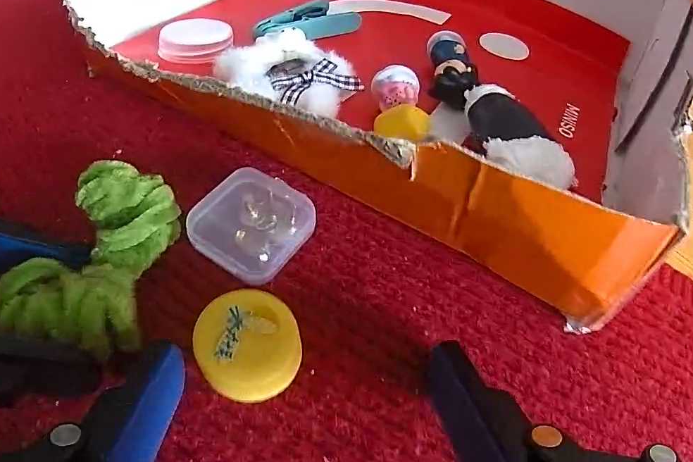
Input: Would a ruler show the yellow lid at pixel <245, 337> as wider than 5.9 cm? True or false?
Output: False.
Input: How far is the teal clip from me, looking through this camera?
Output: 18.0 cm.
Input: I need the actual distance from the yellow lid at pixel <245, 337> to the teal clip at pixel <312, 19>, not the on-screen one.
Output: 15.0 cm.
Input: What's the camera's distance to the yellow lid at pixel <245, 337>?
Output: 9.5 cm.
